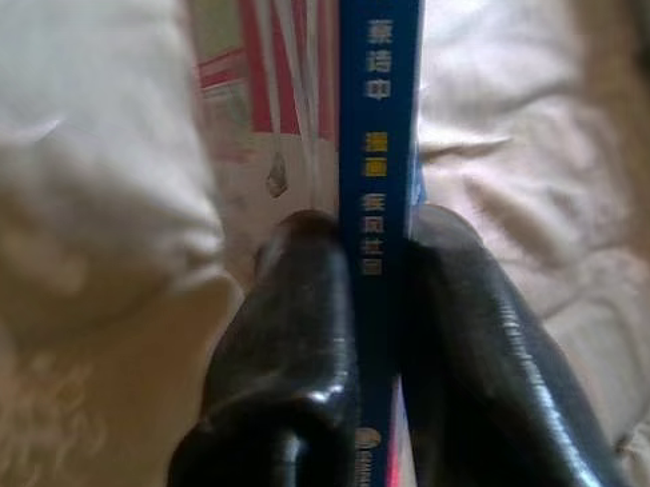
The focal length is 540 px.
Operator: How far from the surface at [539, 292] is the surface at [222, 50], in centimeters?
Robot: 28.6 cm
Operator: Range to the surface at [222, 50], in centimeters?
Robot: 15.1 cm
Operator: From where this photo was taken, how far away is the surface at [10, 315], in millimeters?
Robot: 178 mm
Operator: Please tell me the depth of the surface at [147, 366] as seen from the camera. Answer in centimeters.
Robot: 19.7 cm
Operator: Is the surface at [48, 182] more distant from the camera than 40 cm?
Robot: no
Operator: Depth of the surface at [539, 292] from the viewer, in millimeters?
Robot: 362 mm
